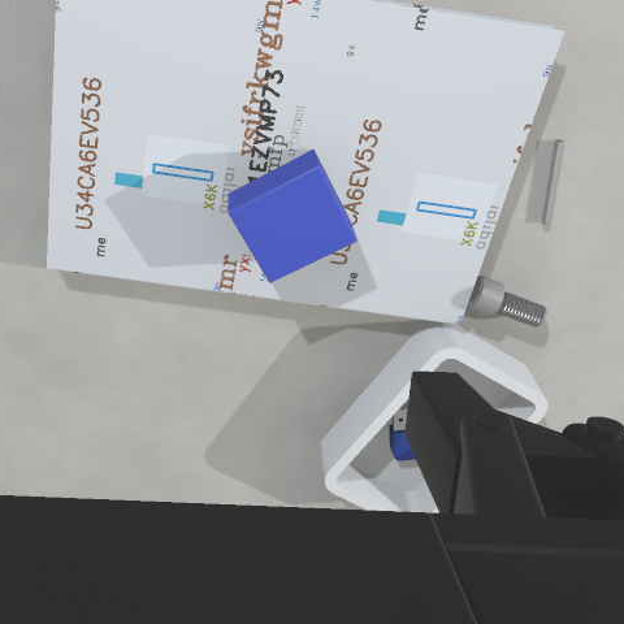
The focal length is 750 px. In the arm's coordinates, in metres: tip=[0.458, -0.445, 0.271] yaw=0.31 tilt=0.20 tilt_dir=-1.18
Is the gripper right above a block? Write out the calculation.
Block: pixel (290, 216)
Where the gripper would land: (204, 116)
Error right in the image: about 0.032 m
Error up in the image: about -0.030 m
Image right, in the arm's axes = (cos(yaw), sin(yaw)) = (cos(0.31), sin(0.31)) = (0.952, 0.305)
Image up, in the arm's axes = (-sin(yaw), cos(yaw)) = (-0.305, 0.952)
Move = error right * image right + error up * image up = 0.032 * (0.952, 0.305) + (-0.030) * (-0.305, 0.952) = (0.040, -0.019) m
New position = tip + move = (0.458, -0.445) + (0.040, -0.019) = (0.498, -0.464) m
Distance to move = sqrt(0.040^2 + (-0.019)^2) = 0.044 m
Lined up (within 0.02 m)? 0.044 >= 0.02, so no
